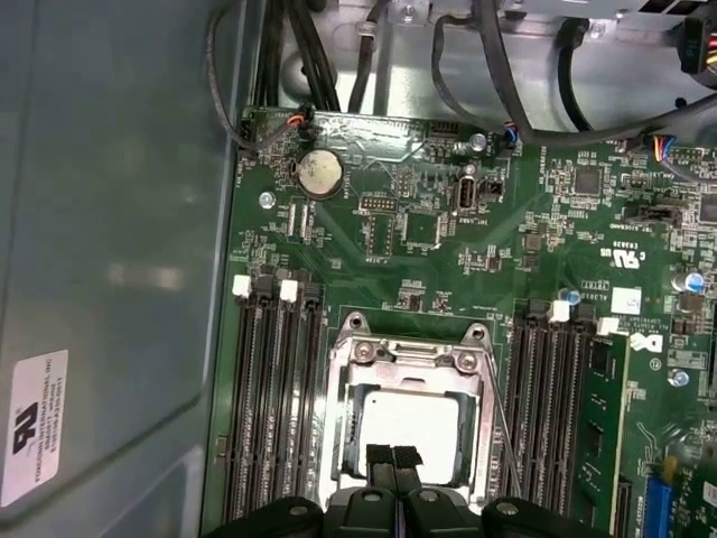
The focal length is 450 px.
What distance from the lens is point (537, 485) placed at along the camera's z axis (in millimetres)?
198

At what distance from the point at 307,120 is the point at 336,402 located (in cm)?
12.6

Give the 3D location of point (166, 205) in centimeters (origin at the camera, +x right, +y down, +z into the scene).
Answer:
(-6.4, -2.4, 14.9)

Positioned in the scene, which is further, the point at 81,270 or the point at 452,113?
the point at 452,113

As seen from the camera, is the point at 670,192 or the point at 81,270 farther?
the point at 670,192

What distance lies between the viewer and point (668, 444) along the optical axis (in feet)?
0.655

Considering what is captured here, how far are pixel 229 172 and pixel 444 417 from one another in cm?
14.6

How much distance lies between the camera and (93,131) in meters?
0.107

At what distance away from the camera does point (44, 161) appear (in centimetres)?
9.2

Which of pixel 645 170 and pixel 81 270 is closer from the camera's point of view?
pixel 81 270

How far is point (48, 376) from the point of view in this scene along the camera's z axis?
9.9 centimetres

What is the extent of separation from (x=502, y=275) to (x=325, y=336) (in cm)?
8.6

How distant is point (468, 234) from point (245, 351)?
115 mm

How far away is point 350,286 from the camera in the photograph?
0.670ft

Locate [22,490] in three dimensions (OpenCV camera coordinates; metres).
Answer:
(-0.072, 0.046, 0.095)

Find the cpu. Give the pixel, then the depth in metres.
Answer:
[409, 425], 0.194 metres

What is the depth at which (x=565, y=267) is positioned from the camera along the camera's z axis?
0.202 m

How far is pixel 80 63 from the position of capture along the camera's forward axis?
100 mm
